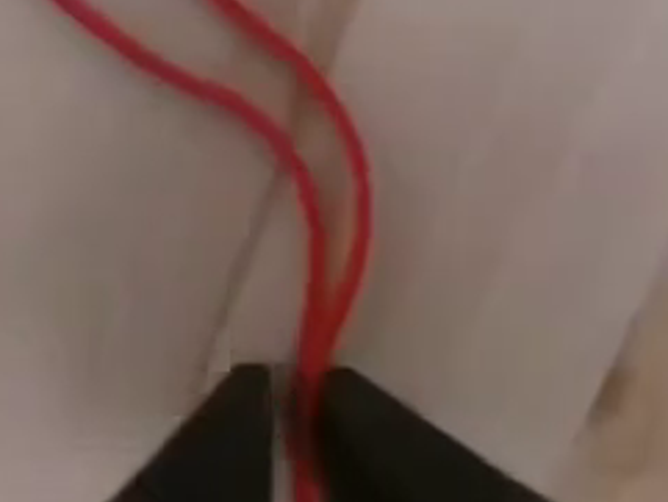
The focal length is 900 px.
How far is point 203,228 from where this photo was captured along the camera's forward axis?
0.10 metres

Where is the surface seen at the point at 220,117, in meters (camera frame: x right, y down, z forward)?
(-0.013, -0.014, 0.097)

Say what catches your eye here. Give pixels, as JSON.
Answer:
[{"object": "red band", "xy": [198, 81]}]

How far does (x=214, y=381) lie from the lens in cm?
10.4

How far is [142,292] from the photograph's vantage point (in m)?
0.10

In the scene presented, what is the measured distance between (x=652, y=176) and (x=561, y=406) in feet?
0.09

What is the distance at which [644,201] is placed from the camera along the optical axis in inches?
4.20

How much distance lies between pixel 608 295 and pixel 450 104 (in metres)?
0.03

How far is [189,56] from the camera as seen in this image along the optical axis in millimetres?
95

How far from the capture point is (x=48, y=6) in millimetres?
91

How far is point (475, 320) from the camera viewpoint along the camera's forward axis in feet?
0.35

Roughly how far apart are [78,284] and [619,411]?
0.216 ft

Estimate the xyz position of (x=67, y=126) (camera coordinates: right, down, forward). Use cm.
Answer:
(-2.9, -1.4, 9.5)

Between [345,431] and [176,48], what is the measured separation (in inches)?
1.71

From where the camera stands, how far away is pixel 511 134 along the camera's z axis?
10.2cm
